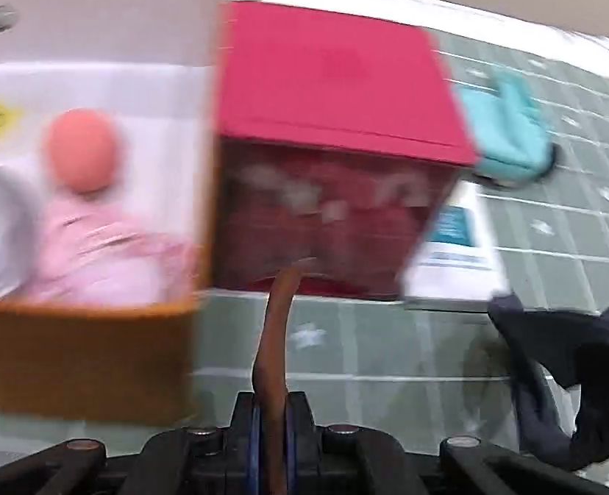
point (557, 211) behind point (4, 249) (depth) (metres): 0.15
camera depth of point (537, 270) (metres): 0.36
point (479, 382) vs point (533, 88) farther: point (533, 88)
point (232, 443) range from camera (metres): 0.10
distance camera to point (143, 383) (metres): 0.21
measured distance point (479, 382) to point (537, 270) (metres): 0.11
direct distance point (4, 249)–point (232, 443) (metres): 0.20
